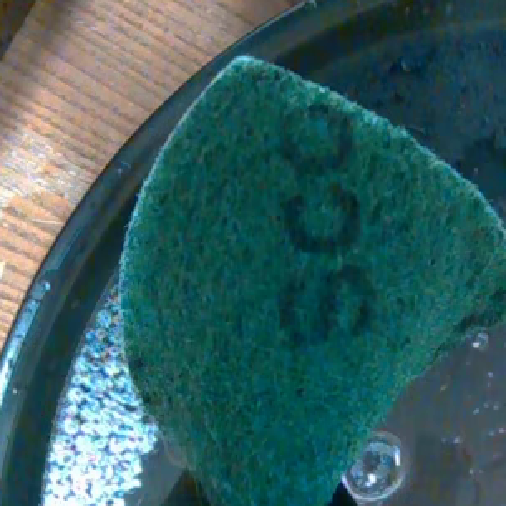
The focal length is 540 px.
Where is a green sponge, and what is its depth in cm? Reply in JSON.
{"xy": [317, 261], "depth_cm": 7.0}
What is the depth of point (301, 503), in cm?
6.9
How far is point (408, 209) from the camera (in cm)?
7.2
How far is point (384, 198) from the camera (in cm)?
7.2
